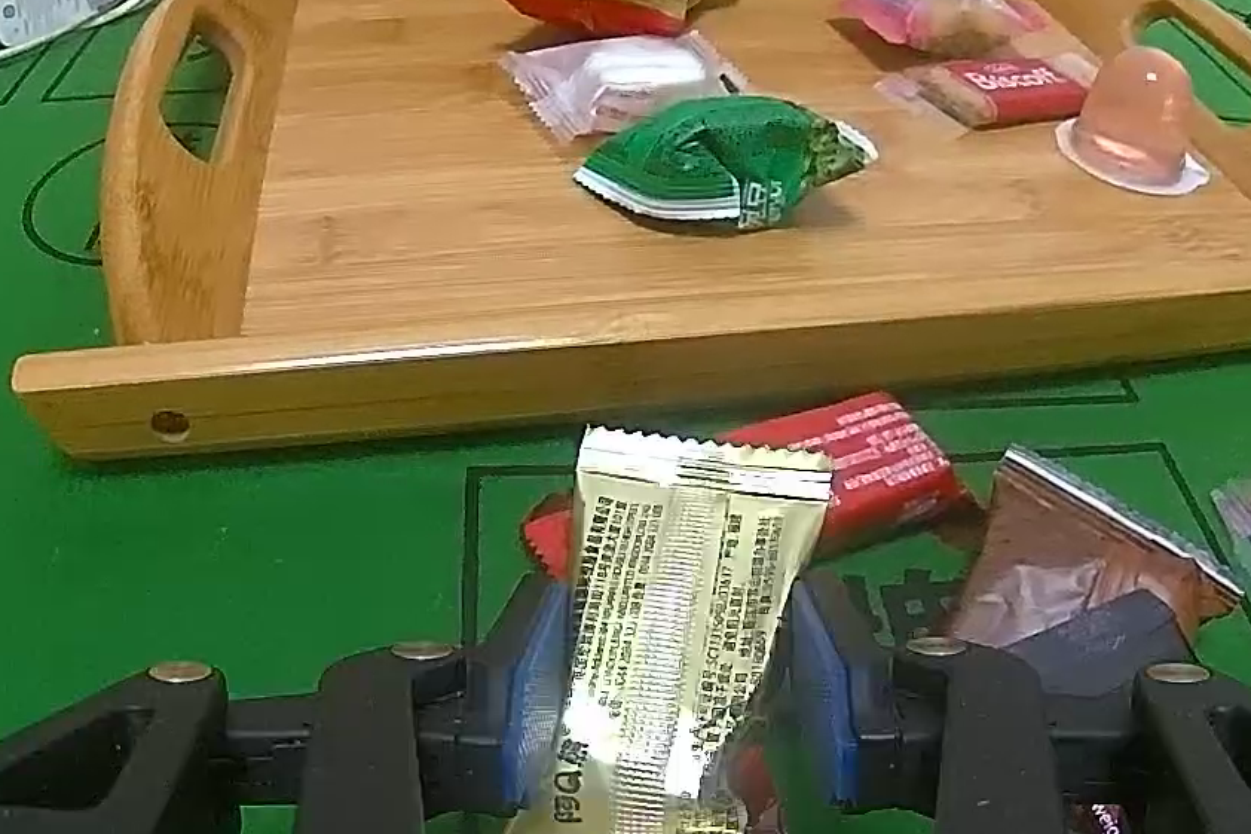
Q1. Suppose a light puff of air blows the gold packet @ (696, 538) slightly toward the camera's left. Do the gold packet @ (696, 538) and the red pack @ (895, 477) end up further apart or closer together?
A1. Further apart.

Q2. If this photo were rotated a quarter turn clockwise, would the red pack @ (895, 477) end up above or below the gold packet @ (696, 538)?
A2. Below.

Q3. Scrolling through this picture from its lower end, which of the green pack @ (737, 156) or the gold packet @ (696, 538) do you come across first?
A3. The gold packet.

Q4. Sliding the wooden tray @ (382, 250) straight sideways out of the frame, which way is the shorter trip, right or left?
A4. Left.

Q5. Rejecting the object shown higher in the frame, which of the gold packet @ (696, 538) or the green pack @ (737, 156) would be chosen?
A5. The gold packet.

